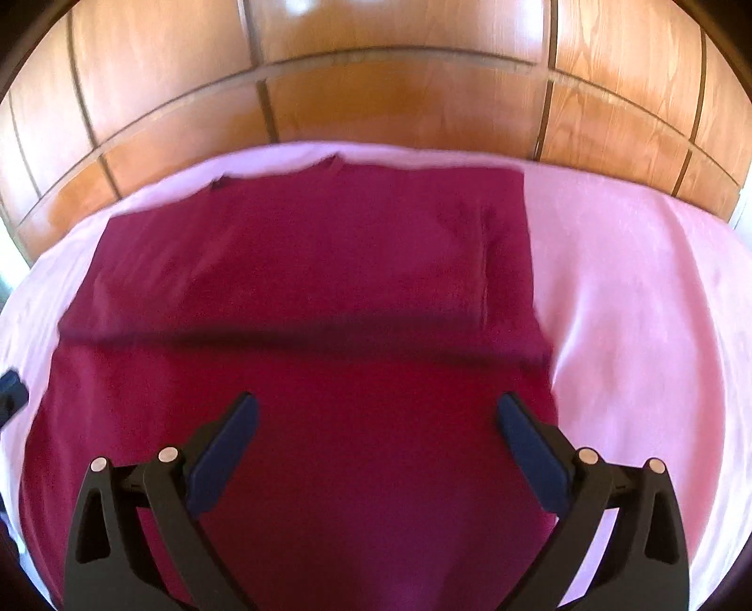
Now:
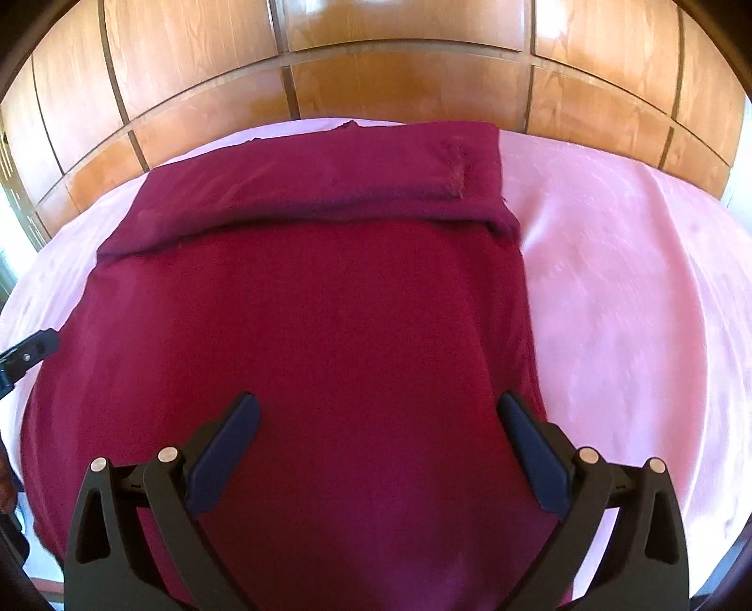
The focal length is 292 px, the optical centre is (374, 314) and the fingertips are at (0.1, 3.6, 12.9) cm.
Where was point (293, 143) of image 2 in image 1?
[265, 193]
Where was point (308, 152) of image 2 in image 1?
[282, 215]
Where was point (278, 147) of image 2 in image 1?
[245, 202]
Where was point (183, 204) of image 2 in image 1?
[135, 286]
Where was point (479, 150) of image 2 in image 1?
[503, 214]
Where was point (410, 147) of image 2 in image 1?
[415, 212]
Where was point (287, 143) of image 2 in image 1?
[257, 193]
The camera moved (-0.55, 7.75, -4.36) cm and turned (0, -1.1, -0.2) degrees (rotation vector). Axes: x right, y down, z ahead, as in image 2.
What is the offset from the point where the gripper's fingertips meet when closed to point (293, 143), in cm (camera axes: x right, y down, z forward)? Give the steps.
Same point in image 1: (265, 193)
Lens distortion: too large to triangulate
Depth by eye ~ 22.4 cm
Right of the camera ~ -7.4 cm
Down from the camera ~ -15.5 cm
Offset = (right, down, depth) - fingertips = (-7.4, -15.5, 22.4) - (0.1, 3.6, 12.9) = (-7.5, -19.1, 9.5) cm
Would the fingertips close on that exact spot? no
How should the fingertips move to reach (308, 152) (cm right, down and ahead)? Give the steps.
Same point in image 1: (282, 215)
Lens distortion: too large to triangulate
Depth by eye ~ 21.1 cm
Right of the camera ~ -5.5 cm
Down from the camera ~ -13.4 cm
Offset = (right, down, depth) - fingertips = (-5.5, -13.4, 21.1) - (0.1, 3.6, 12.9) = (-5.6, -17.0, 8.2) cm
Would the fingertips close on that exact spot? no
